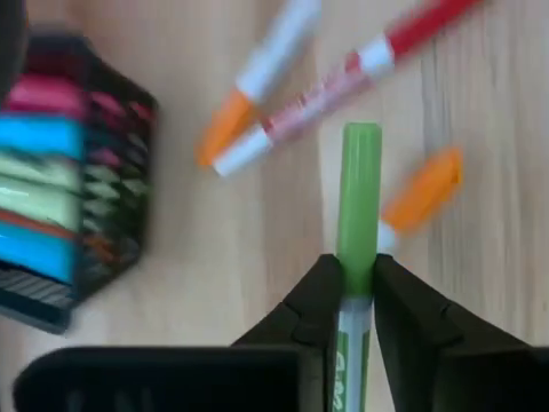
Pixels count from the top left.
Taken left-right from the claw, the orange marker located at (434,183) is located 0.031 m right.
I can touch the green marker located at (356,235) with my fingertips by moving 0.002 m left, 0.016 m up and 0.008 m back.
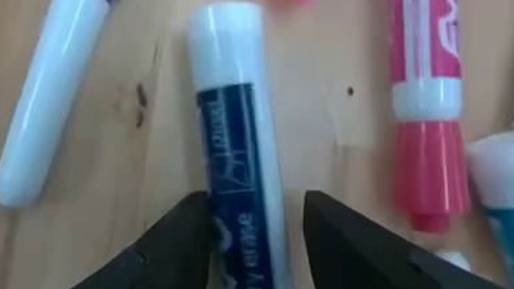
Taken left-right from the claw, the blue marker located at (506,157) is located 0.064 m right.
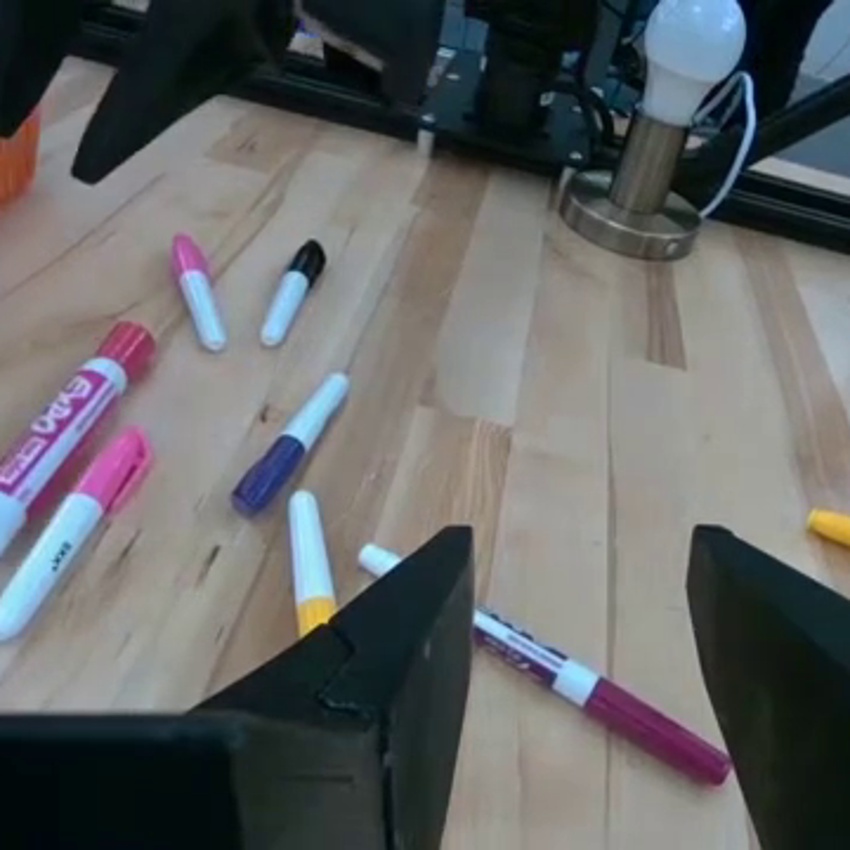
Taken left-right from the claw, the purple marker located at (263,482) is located 0.101 m left.
